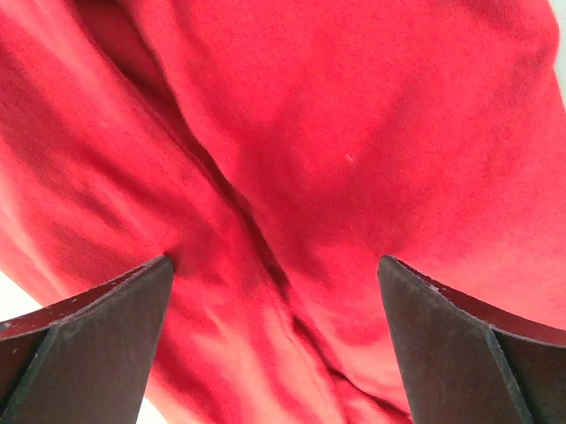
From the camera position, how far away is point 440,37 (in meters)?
0.116

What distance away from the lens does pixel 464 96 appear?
125 millimetres

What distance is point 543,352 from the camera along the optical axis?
57 mm

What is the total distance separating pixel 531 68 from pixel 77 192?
0.168 m

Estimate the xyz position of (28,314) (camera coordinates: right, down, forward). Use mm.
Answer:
(-63, 25, 85)

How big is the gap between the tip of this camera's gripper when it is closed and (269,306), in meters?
0.023

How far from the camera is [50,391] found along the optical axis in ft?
0.229

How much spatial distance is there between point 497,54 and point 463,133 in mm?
28

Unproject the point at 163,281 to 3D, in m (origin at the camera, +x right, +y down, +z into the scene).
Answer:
(-0.047, 0.026, 0.135)

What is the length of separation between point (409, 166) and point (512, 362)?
83 mm

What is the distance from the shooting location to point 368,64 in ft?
0.390

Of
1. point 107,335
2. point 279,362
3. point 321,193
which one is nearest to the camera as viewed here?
point 107,335

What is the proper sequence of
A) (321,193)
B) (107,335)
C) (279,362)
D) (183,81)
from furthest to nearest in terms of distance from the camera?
(279,362), (321,193), (183,81), (107,335)

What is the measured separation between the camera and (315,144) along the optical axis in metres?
0.130

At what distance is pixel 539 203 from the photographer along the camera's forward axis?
13.8cm

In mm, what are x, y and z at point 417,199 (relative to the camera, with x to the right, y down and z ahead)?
(54, -6, 139)

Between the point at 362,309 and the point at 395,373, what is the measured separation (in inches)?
1.81

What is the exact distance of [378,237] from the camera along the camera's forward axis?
145mm

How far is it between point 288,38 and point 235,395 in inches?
6.57

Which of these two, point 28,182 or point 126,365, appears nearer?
point 126,365

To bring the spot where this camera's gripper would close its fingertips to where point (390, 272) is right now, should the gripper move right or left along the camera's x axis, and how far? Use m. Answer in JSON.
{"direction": "right", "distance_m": 0.045}

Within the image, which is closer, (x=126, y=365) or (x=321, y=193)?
(x=126, y=365)

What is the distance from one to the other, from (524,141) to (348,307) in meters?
0.097

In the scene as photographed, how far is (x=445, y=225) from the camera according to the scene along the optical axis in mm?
142

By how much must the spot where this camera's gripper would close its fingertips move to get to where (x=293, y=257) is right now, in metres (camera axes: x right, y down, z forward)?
(0.008, -0.002, -0.001)

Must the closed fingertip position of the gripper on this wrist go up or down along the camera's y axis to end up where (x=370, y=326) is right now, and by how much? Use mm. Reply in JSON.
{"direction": "down", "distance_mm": 32}

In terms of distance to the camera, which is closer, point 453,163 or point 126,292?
point 126,292
